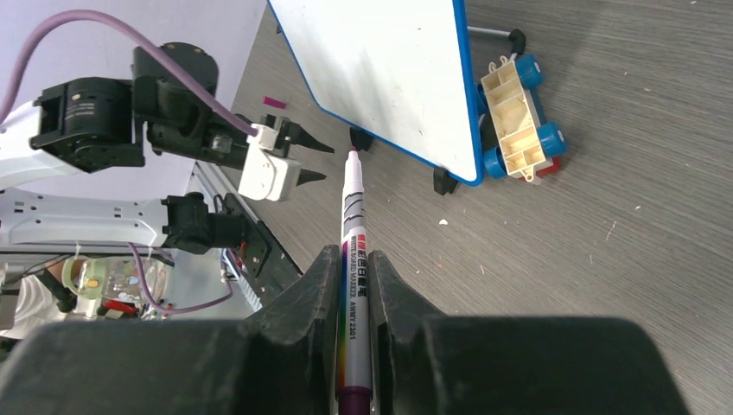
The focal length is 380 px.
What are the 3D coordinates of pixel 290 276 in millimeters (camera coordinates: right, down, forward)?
(-111, 100, 584)

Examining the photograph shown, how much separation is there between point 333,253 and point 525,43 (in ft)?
1.07

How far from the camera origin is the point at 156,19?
700 mm

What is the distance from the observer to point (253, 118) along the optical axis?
2.381 feet

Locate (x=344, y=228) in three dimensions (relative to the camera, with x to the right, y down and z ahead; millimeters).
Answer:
(-7, 7, 151)

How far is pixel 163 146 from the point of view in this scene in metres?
0.38

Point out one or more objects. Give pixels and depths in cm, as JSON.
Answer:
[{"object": "marker", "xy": [353, 203], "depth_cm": 16.1}]

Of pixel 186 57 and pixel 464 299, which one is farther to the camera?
pixel 464 299

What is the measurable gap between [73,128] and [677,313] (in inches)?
19.85

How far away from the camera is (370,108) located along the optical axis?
0.41m

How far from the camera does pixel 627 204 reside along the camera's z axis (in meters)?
0.28

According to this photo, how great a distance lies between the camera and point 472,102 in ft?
0.91

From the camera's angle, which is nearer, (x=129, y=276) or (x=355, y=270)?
(x=355, y=270)

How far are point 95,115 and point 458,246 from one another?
365 mm

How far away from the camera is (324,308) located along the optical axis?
8.9cm

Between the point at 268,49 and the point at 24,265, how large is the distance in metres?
0.68

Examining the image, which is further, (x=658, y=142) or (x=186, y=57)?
(x=186, y=57)

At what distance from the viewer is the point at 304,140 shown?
43.7 centimetres
